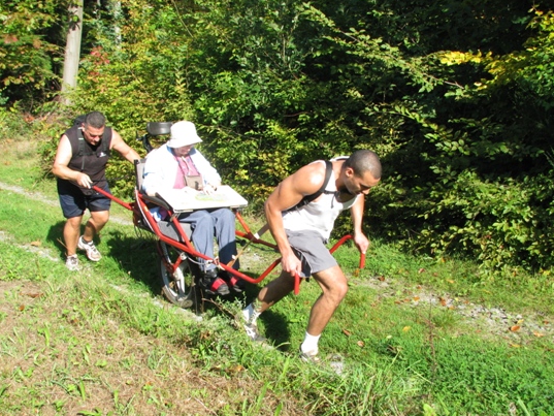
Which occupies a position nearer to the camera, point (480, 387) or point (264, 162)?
point (480, 387)

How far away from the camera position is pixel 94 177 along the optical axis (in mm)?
6501

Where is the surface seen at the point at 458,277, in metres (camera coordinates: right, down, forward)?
(2.10, 0.80, 6.46)

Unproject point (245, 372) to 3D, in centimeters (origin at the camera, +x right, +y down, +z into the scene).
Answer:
(-22, 114, 394)

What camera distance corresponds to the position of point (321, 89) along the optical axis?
27.0 feet

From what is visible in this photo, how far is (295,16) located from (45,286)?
18.0 ft

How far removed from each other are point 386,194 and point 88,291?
3.97 metres

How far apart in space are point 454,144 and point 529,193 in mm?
1033

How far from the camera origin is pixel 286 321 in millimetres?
5491

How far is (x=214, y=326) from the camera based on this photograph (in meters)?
4.35

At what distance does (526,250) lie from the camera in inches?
249

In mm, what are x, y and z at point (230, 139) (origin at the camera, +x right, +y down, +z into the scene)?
(-768, -1129, 9427)

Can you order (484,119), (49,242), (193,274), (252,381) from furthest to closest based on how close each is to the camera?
(49,242) > (484,119) > (193,274) > (252,381)

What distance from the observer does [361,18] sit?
8.03 metres

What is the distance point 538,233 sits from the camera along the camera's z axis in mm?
6128

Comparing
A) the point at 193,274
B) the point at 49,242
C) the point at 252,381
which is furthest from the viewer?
the point at 49,242

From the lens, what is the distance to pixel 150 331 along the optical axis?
4.65 meters

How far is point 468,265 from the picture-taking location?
655 cm

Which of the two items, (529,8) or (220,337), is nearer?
(220,337)

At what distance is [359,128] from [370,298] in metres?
3.13

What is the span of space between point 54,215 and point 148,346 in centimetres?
513

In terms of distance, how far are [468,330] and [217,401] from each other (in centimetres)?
269

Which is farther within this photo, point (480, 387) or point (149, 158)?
point (149, 158)
